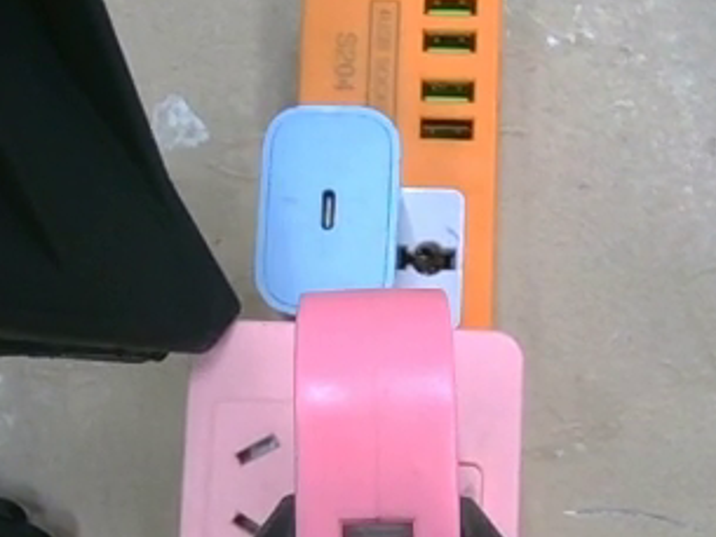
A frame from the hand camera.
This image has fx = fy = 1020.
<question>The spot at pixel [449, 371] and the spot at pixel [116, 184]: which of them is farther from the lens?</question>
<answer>The spot at pixel [116, 184].</answer>
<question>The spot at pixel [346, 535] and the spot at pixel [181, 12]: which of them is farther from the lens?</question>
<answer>The spot at pixel [181, 12].</answer>
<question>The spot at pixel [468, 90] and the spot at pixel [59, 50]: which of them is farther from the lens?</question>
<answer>The spot at pixel [468, 90].</answer>
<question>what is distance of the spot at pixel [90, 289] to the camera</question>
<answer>Around 6.0 inches.</answer>
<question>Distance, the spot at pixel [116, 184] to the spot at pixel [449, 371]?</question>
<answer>Around 3.0 inches.</answer>
